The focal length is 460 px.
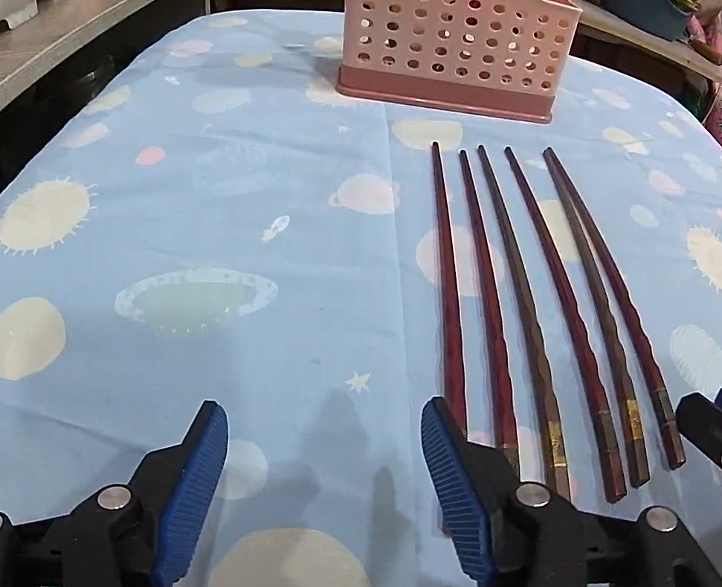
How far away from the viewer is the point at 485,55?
1.017ft

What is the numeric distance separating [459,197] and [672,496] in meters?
0.199

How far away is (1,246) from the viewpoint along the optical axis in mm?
202

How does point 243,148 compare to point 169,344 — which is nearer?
point 169,344

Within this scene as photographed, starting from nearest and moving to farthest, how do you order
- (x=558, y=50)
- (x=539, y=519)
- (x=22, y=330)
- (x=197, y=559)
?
(x=539, y=519)
(x=197, y=559)
(x=22, y=330)
(x=558, y=50)

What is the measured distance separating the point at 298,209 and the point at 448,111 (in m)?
0.172

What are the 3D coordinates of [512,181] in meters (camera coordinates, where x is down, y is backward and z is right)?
(-0.071, -0.280, 0.099)

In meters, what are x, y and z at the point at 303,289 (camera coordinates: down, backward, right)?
(-0.002, -0.207, -0.026)

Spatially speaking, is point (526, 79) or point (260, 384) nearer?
point (260, 384)

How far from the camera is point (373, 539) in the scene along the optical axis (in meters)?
0.141

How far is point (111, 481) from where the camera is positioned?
13.9cm

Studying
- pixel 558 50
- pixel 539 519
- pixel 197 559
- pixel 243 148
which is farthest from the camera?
pixel 558 50

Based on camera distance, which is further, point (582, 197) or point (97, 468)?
point (582, 197)

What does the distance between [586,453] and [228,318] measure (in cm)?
16.4

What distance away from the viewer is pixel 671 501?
153 mm

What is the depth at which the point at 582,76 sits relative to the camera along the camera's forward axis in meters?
0.454

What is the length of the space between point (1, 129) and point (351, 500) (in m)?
0.690

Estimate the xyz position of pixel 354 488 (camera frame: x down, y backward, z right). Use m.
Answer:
(0.069, -0.152, -0.001)

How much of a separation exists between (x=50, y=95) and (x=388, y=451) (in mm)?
618

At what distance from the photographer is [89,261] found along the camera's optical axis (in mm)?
203

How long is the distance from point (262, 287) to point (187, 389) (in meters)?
0.059

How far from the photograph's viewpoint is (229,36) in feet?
1.355

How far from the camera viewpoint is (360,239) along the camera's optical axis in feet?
0.758
